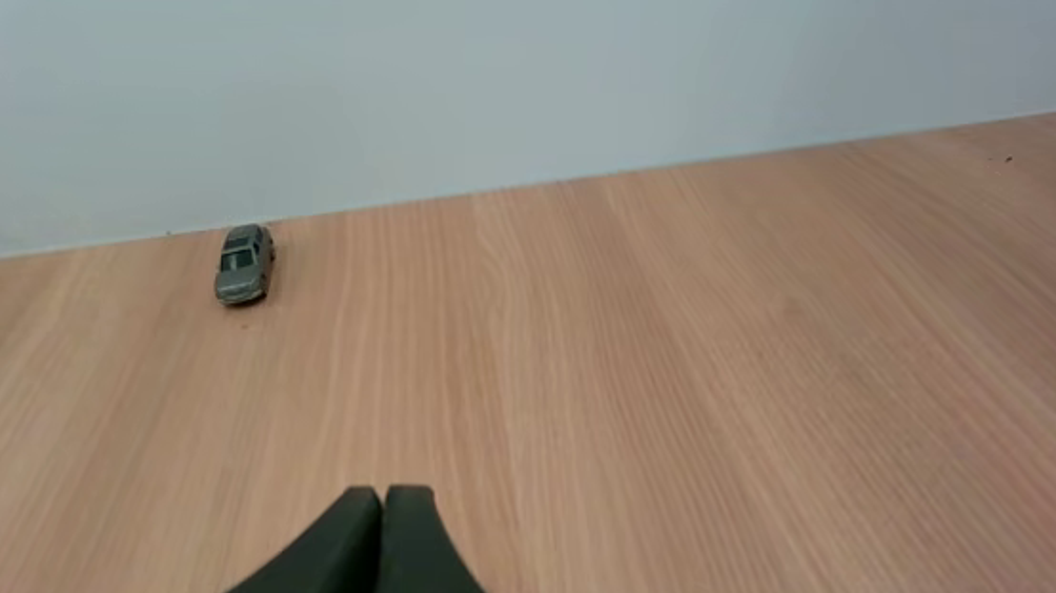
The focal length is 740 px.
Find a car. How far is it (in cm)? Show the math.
Position in the image: (246, 258)
Endpoints: (221, 260), (272, 270)
Apparent size = sqrt((272 - 221)^2 + (270 - 260)^2) = 52 px
Actual size ≈ 2.8 cm
Depth = focal length * actual size / apparent size = 740 * 2.8 / 52 = 39.8 cm
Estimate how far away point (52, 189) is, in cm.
46.7
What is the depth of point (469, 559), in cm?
25.7
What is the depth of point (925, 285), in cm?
34.9
